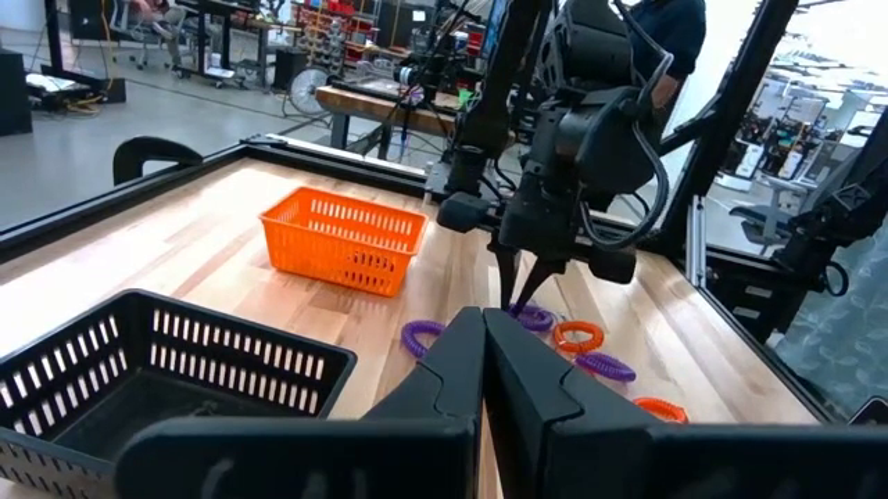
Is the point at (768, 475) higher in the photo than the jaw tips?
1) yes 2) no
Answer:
2)
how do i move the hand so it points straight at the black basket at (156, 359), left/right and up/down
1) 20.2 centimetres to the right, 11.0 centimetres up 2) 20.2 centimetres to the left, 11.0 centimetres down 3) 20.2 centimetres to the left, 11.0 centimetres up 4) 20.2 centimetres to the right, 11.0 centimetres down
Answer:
2)
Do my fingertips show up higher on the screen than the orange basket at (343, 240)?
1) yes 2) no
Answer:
2)
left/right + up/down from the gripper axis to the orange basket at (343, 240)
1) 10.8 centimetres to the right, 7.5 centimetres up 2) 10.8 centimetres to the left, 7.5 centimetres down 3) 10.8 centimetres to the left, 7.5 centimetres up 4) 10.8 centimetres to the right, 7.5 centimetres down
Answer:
2)
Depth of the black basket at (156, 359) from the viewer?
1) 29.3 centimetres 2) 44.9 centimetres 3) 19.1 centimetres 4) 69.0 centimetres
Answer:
1)
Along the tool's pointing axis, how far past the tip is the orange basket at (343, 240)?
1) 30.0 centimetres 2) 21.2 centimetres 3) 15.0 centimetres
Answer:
1)
